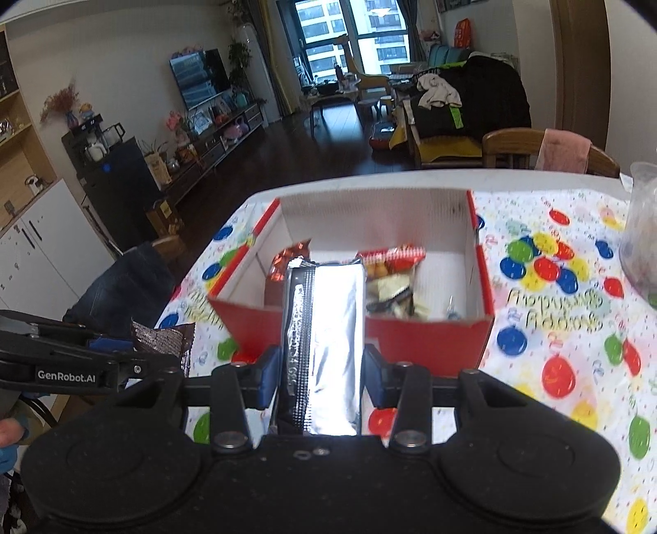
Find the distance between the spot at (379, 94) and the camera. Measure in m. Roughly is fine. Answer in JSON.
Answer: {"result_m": 3.7}
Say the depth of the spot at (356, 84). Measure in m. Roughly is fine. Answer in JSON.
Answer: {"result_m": 3.2}
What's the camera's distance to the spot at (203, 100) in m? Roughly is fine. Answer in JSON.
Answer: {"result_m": 3.1}
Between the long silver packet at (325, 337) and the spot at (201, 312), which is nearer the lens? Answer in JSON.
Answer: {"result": "long silver packet at (325, 337)"}
